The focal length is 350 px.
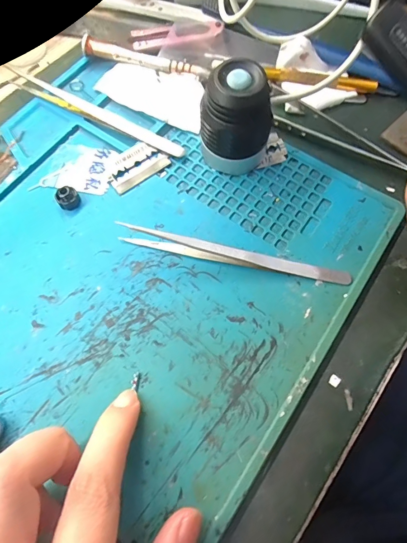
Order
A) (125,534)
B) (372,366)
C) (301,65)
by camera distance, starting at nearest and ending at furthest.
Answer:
(125,534), (372,366), (301,65)

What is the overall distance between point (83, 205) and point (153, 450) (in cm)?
14.4

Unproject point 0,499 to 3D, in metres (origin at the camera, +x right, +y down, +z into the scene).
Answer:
(-0.067, 0.075, 0.116)

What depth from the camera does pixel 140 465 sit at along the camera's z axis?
16.4cm

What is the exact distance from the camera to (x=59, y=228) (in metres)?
0.21

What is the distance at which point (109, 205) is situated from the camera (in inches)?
8.55

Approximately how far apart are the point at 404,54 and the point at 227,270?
0.12 meters

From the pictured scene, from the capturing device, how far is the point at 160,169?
8.90 inches

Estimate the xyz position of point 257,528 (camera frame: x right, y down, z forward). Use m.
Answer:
(0.024, 0.115, 0.158)

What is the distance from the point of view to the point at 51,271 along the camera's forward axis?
0.661 ft

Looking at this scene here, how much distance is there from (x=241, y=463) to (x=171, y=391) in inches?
1.83

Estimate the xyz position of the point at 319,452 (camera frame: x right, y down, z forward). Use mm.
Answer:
(55, 86, 168)

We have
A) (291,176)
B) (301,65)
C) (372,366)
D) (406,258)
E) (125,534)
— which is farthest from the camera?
(301,65)

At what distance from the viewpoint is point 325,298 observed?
194mm

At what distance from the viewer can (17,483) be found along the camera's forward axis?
0.398 ft

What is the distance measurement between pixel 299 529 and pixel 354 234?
15.4 centimetres

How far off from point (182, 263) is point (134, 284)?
3.0 centimetres

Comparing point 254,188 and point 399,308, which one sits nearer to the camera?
point 399,308

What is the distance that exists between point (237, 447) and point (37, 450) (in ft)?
0.29

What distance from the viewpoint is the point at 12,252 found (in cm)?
20.5

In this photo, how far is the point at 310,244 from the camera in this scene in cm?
20.9

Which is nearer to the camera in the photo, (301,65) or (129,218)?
(129,218)

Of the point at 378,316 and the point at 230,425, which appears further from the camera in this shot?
the point at 378,316
